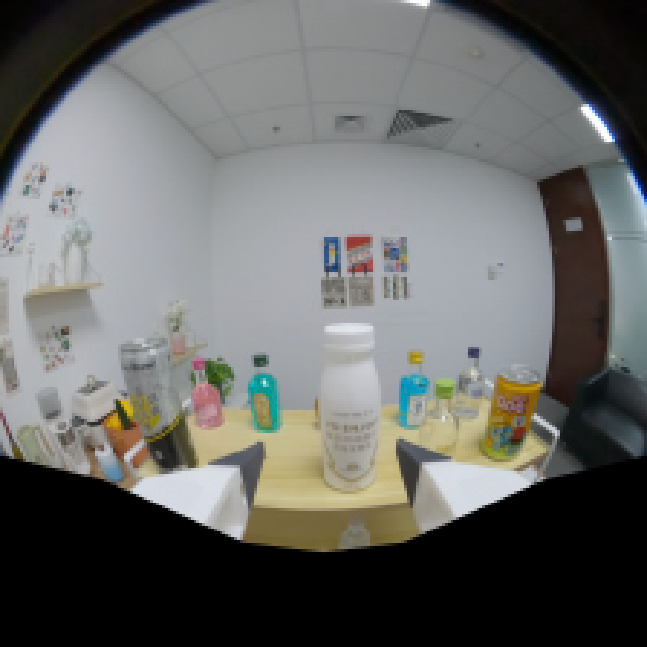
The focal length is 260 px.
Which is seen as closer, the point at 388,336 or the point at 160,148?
the point at 160,148

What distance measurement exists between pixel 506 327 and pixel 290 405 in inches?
86.65

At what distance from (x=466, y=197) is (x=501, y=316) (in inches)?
45.76

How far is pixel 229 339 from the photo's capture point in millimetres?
2063

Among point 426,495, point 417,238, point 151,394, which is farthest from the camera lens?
point 417,238

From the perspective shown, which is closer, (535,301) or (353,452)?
(353,452)

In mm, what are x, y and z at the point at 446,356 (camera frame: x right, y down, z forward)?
(1085, 279, 2044)

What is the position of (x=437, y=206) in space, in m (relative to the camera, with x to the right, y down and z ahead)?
(0.988, -1.032, 1.856)

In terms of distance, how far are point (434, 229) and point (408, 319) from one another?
807 millimetres

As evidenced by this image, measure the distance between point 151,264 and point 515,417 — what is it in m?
1.605

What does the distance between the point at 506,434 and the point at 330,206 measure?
2023mm

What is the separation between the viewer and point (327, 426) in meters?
0.190

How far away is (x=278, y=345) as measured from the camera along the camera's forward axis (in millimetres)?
2062

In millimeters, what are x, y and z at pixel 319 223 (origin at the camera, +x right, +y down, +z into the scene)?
(-36, -815, 1916)

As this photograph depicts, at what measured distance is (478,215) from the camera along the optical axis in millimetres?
1847

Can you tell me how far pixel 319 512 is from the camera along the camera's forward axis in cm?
17.4

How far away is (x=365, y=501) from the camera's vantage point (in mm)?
180

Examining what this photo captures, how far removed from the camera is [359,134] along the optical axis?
1668mm

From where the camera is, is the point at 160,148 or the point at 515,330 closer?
the point at 160,148

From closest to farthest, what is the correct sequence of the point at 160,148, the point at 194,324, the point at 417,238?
the point at 160,148 → the point at 194,324 → the point at 417,238

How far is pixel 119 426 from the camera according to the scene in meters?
0.540

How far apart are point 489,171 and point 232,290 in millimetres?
2775

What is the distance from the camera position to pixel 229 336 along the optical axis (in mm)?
2060
